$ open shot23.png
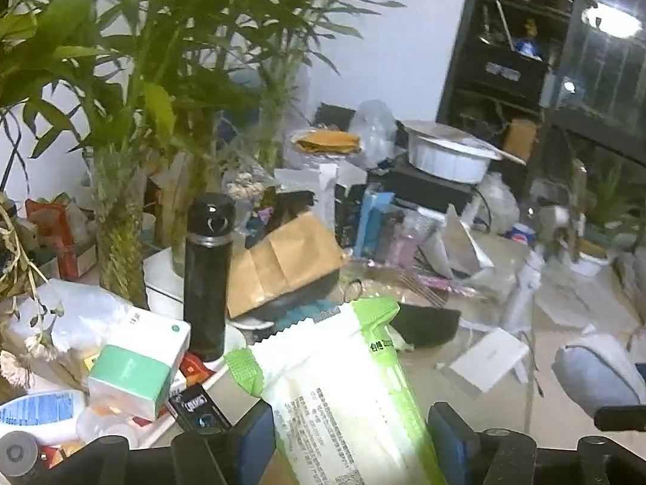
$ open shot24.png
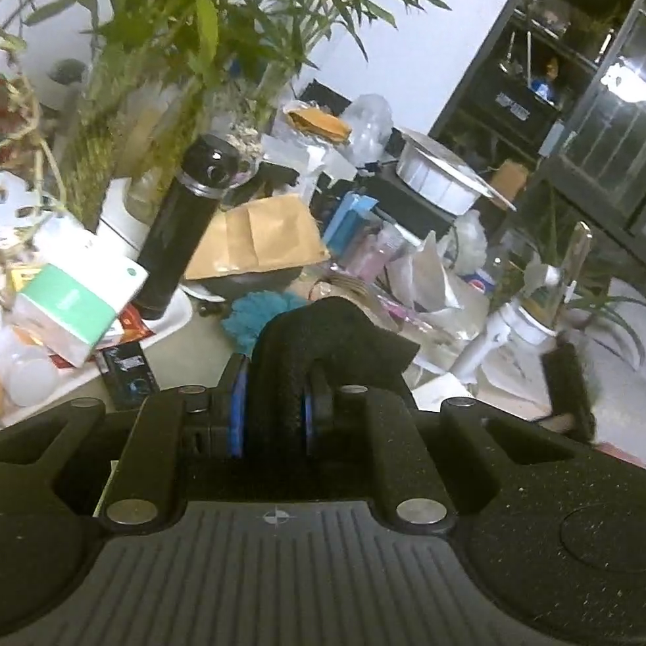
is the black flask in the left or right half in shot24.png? left
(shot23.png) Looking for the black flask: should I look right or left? left
